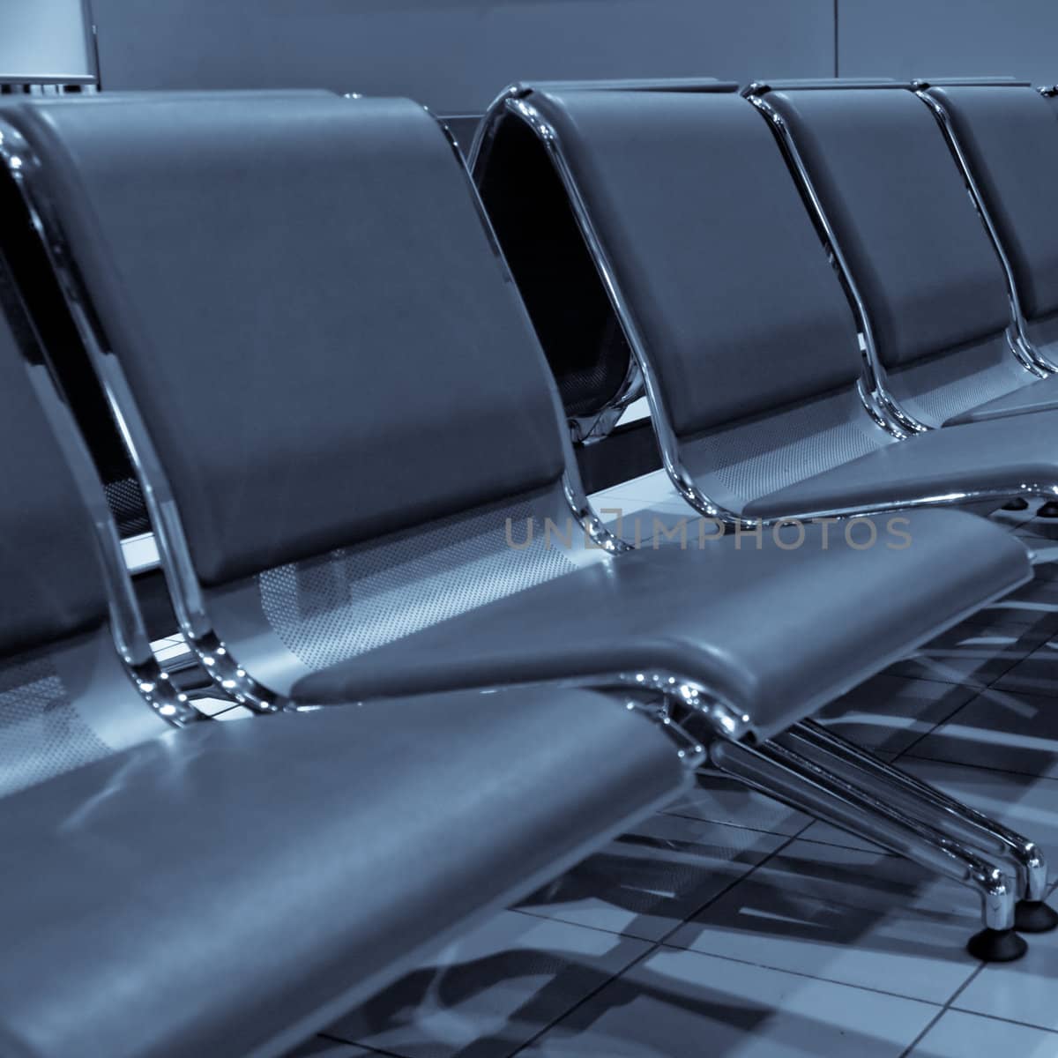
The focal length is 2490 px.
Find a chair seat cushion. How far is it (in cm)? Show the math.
Location: (717, 613)
Opposite edges: (294, 691), (1027, 568)
Size in pixels = √((1027 - 294)² + (691 - 568)²) = 743 px
Actual size ≈ 57.7 cm
Depth = focal length · actual size / size in pixels = 2490 · 57.7 / 743 = 193.4 cm
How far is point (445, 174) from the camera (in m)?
2.214
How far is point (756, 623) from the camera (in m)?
1.854
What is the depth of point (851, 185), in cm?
268.8
